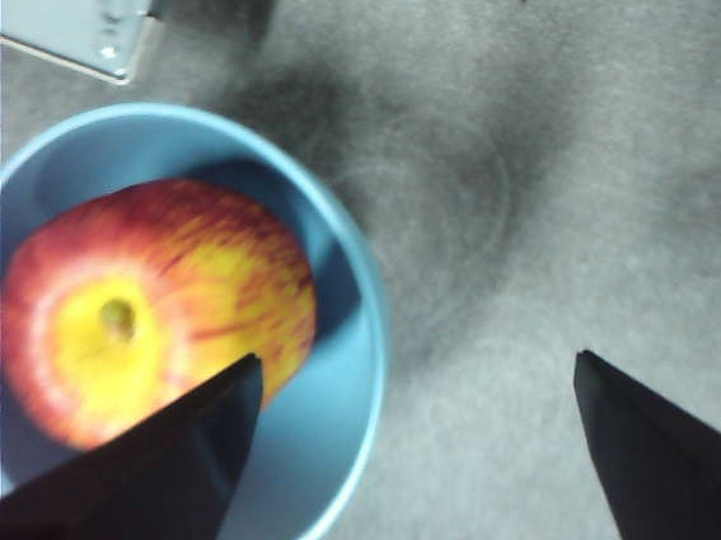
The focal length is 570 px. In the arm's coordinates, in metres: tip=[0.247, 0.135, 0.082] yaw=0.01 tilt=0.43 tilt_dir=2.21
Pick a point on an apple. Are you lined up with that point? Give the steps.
Apple: at (162, 280)
Going straight down, the gripper lands at: (469, 322)
Gap right in the image ≈ -0.059 m
Gap up in the image ≈ 0.018 m
Image right, in the arm's axes = (cos(yaw), sin(yaw)) = (cos(0.01), sin(0.01)) = (1.000, 0.010)
Image up, in the arm's axes = (-sin(yaw), cos(yaw)) = (-0.010, 1.000)
Move = gap right × image right + gap up × image up = -0.059 × (1.000, 0.010) + 0.018 × (-0.010, 1.000) = (-0.059, 0.017) m
Target = tip + move = (0.247, 0.135) + (-0.059, 0.017) = (0.188, 0.152) m
Distance to move = √((-0.059)² + 0.017²) = 0.061 m
Lined up (within 0.02 m)? 0.061 ≥ 0.02, so no
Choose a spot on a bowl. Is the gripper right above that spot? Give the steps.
Bowl: at (314, 431)
Going straight down, the gripper lands at: (469, 322)
Gap right in the image ≈ -0.041 m
Gap up in the image ≈ -0.031 m
Image right, in the arm's axes = (cos(yaw), sin(yaw)) = (cos(0.01), sin(0.01)) = (1.000, 0.010)
Image up, in the arm's axes = (-sin(yaw), cos(yaw)) = (-0.010, 1.000)
Move = gap right × image right + gap up × image up = -0.041 × (1.000, 0.010) + (-0.031) × (-0.010, 1.000) = (-0.041, -0.031) m
Target = tip + move = (0.247, 0.135) + (-0.041, -0.031) = (0.206, 0.104) m
Distance to move = √((-0.041)² + (-0.031)²) = 0.051 m
Lined up (within 0.02 m)? 0.051 ≥ 0.02, so no
